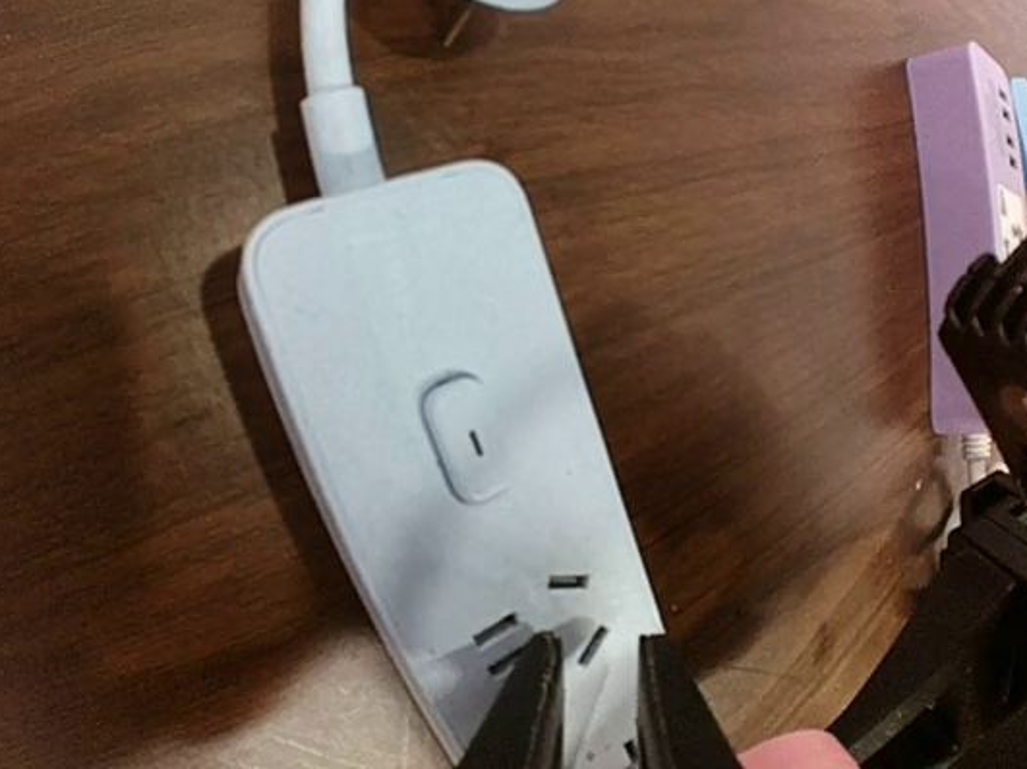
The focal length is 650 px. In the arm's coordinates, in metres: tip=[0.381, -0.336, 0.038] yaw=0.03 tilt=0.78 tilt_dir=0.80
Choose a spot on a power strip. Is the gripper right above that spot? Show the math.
Power strip: pixel (441, 422)
Going straight down, the gripper lands at: (578, 649)
Gap right in the image ≈ -0.023 m
Gap up in the image ≈ 0.039 m
Image right, in the arm's axes = (cos(yaw), sin(yaw)) = (cos(0.03), sin(0.03)) = (1.000, 0.030)
Image up, in the arm's axes = (-sin(yaw), cos(yaw)) = (-0.030, 1.000)
Move = gap right * image right + gap up * image up = -0.023 * (1.000, 0.030) + 0.039 * (-0.030, 1.000) = (-0.024, 0.038) m
Goal = tip + move = (0.381, -0.336) + (-0.024, 0.038) = (0.357, -0.298) m
Length of the move = sqrt((-0.024)^2 + 0.038^2) = 0.045 m
Lined up (within 0.02 m)? 0.045 >= 0.02, so no
